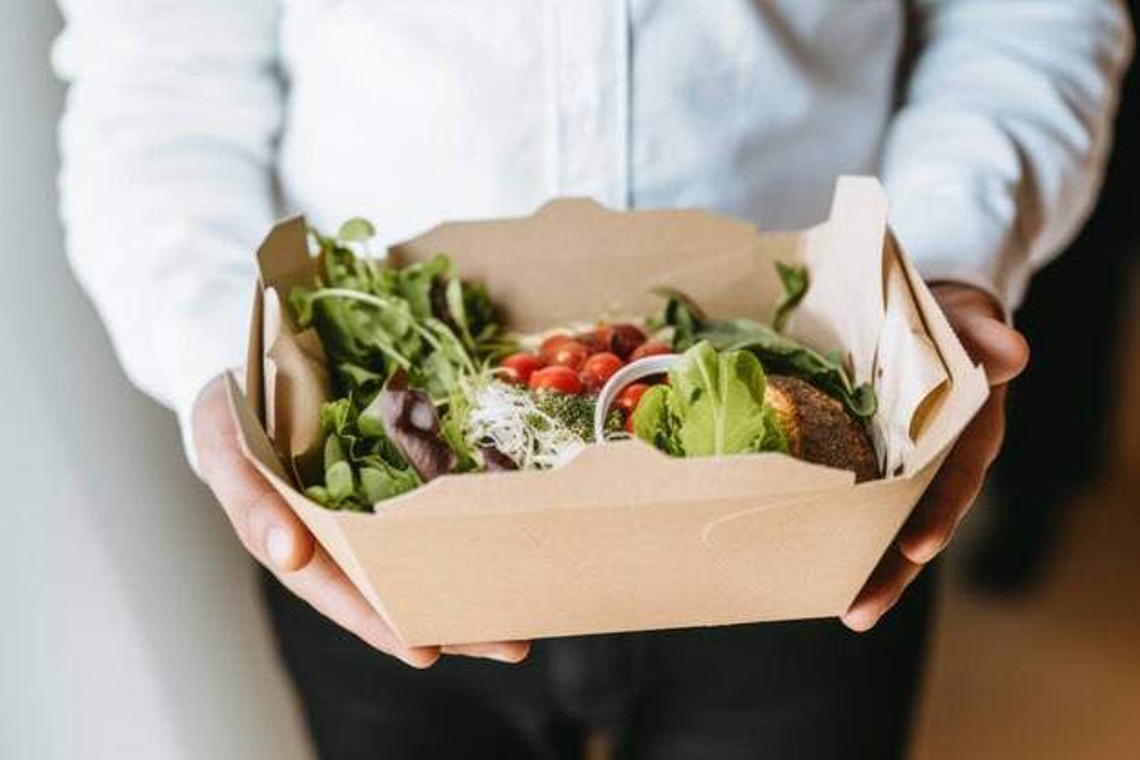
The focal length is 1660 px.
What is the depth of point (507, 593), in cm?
48.5
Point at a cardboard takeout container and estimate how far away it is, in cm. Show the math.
Position in the image: (634, 489)
Edge pixels: (274, 483), (984, 385)
Span in the image = sqrt((984 - 274)**2 + (483 - 385)**2) = 717 px
True span ~ 21.1 cm
Distance = focal length * true span / span in the image = 1660 * 21.1 / 717 = 48.9 cm
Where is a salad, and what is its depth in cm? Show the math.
Position in the image: (541, 383)
Edge pixels: (334, 367), (875, 400)
Span in the image = sqrt((875 - 334)**2 + (400 - 367)**2) = 542 px
True span ~ 17.3 cm
Distance = focal length * true span / span in the image = 1660 * 17.3 / 542 = 53.0 cm
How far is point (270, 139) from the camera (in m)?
0.65
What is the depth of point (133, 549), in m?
0.70
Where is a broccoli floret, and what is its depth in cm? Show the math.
Position in the image: (576, 412)
Edge pixels: (532, 394), (621, 429)
Span in the image = sqrt((621 - 532)**2 + (429 - 394)**2) = 96 px
True span ~ 3.0 cm
Distance = focal length * true span / span in the image = 1660 * 3.0 / 96 = 51.9 cm
